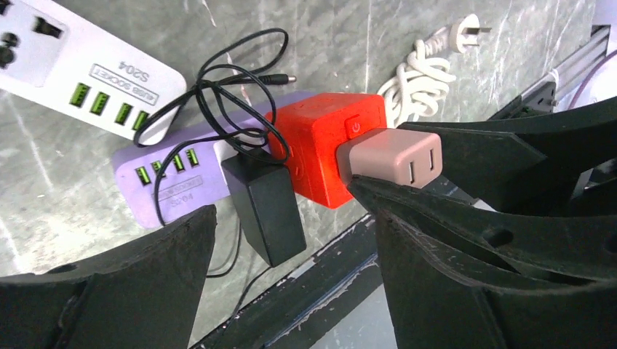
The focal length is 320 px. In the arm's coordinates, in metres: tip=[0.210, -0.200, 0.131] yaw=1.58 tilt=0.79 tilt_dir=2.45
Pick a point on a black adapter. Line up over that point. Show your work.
Black adapter: at (257, 179)
Spot straight below the gripper: (256, 185)
Offset right in the picture ~ 0.002 m
Offset up in the picture ~ 0.003 m
Picture right, in the arm's axes = (cos(yaw), sin(yaw)) = (cos(1.58), sin(1.58)) = (-0.009, 1.000)
Picture up, in the arm's axes = (-sin(yaw), cos(yaw)) = (-1.000, -0.009)
Move = offset right * picture right + offset up * picture up = 0.002 * (-0.009, 1.000) + 0.003 * (-1.000, -0.009) = (-0.003, 0.002) m
New position = tip + move = (0.210, -0.200) + (-0.003, 0.002) = (0.207, -0.198) m
Length of the move = sqrt((-0.003)**2 + 0.002**2) = 0.004 m
Lined up to begin with (within 0.02 m)? 0.004 < 0.02, so yes
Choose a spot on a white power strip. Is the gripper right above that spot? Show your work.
White power strip: at (71, 68)
Spot straight below the gripper: (256, 185)
Offset right in the picture ~ -0.080 m
Offset up in the picture ~ 0.064 m
Picture right, in the arm's axes = (cos(yaw), sin(yaw)) = (cos(1.58), sin(1.58)) = (-0.009, 1.000)
Picture up, in the arm's axes = (-sin(yaw), cos(yaw)) = (-1.000, -0.009)
Move = offset right * picture right + offset up * picture up = -0.080 * (-0.009, 1.000) + 0.064 * (-1.000, -0.009) = (-0.063, -0.081) m
New position = tip + move = (0.210, -0.200) + (-0.063, -0.081) = (0.147, -0.281) m
Length of the move = sqrt((-0.063)**2 + (-0.081)**2) = 0.103 m
Lined up (within 0.02 m)? 0.103 >= 0.02, so no
